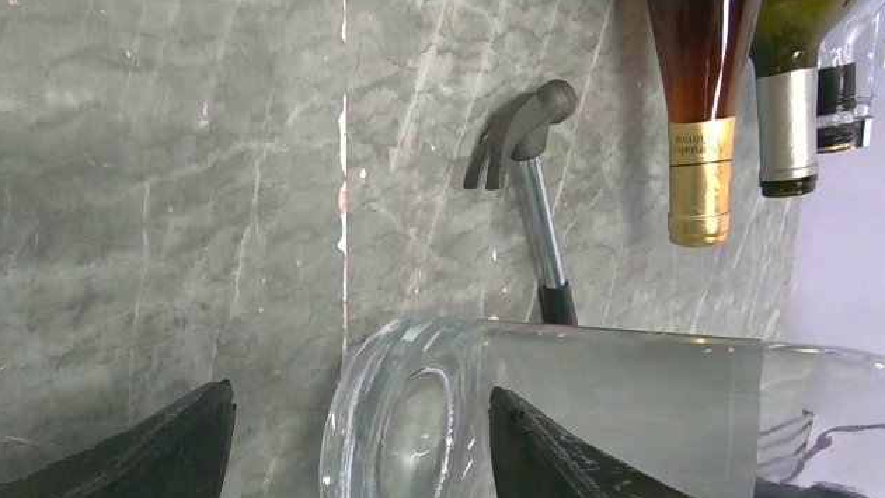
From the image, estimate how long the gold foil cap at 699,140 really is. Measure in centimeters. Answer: It measures roughly 6.0 centimeters.
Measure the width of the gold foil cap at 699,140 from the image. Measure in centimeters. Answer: It's about 2.8 centimeters across.
